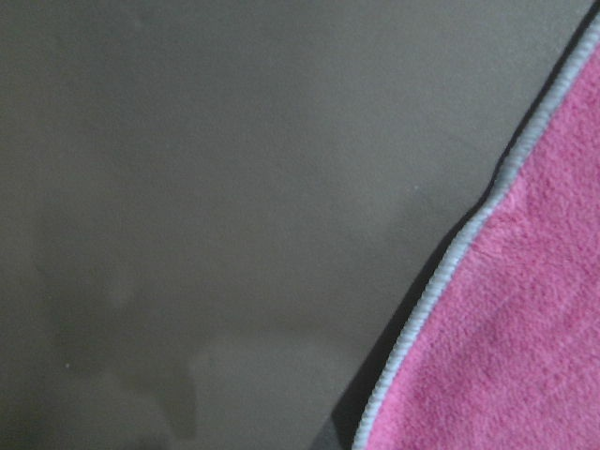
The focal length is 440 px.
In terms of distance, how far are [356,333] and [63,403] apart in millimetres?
114

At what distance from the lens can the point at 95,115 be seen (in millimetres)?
157

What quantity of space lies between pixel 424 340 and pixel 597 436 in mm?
74

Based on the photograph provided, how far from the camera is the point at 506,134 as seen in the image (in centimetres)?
15.6

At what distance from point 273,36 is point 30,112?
0.09 m

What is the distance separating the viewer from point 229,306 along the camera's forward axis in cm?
16.1

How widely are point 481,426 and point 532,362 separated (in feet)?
0.10

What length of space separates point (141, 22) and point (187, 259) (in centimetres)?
8.6

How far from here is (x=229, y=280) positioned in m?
0.16

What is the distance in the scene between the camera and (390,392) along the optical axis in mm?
159

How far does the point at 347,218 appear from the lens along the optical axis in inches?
6.25

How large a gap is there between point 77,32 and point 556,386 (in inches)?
8.47

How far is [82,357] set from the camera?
0.534ft

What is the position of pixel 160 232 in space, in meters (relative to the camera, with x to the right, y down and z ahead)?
(-0.051, 0.002, 0.160)

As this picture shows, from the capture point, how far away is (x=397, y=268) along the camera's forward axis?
0.524ft

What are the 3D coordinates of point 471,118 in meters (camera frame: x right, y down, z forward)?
(0.061, -0.039, 0.156)

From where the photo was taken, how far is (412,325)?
158mm

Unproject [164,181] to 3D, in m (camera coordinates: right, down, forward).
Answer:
(-0.049, -0.017, 0.158)
